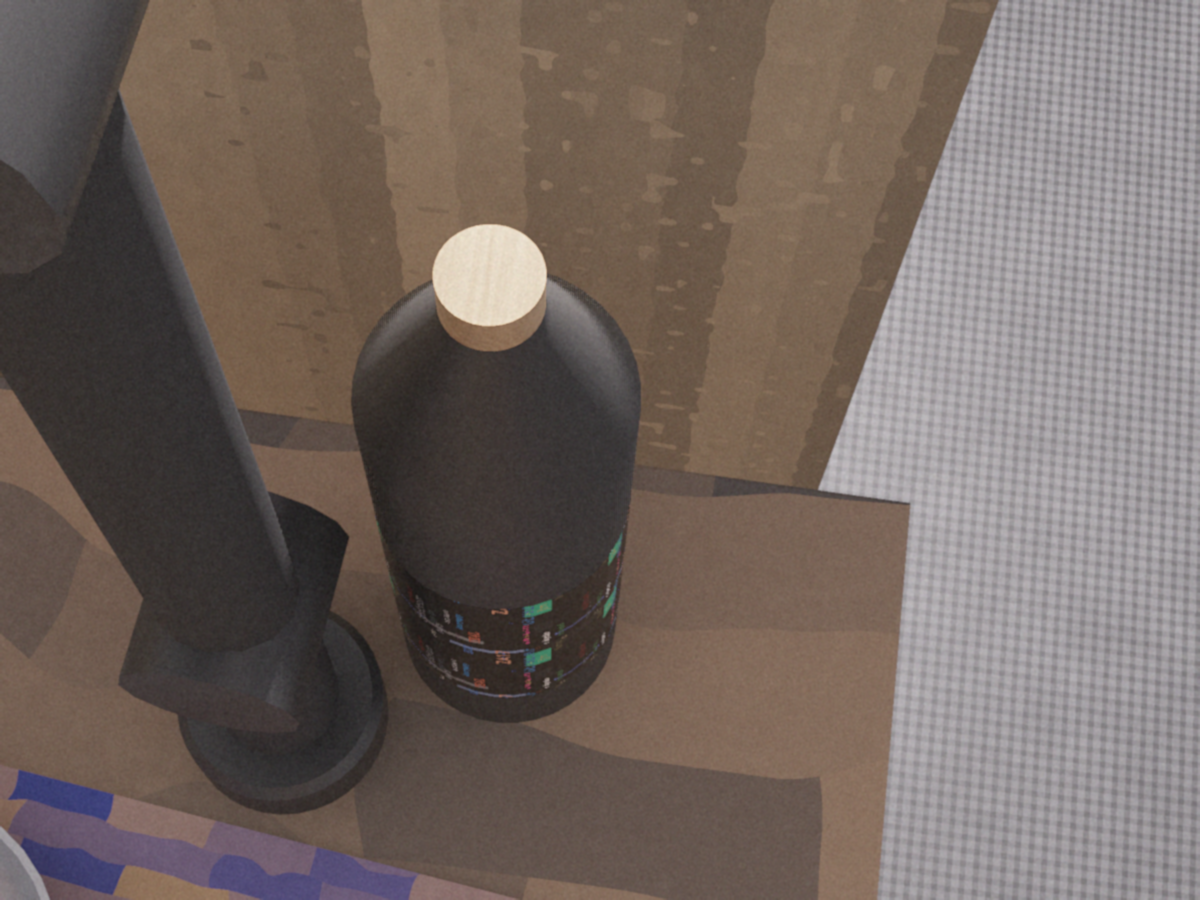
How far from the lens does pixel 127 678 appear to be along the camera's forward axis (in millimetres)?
619

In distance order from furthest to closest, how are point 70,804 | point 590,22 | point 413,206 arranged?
point 413,206
point 590,22
point 70,804

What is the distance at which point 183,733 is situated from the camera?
0.743 m

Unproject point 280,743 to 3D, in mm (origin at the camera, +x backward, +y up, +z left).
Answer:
(-723, -110, 120)

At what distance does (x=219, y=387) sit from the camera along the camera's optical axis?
0.470m

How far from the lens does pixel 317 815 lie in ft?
2.507

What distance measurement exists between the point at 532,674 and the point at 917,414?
3.922ft

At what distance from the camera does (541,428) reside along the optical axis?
0.545m

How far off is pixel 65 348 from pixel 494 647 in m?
0.304

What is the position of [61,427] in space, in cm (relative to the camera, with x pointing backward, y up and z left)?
(-44.0, 0.5, 12.3)

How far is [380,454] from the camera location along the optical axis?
0.566 m

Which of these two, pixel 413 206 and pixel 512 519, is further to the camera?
pixel 413 206

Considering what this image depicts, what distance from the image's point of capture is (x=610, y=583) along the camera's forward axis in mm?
682

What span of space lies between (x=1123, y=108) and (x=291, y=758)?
4.915 ft

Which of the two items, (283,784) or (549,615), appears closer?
(549,615)

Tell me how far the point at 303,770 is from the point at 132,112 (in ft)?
1.471

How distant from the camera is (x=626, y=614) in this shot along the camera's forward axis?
2.621 feet
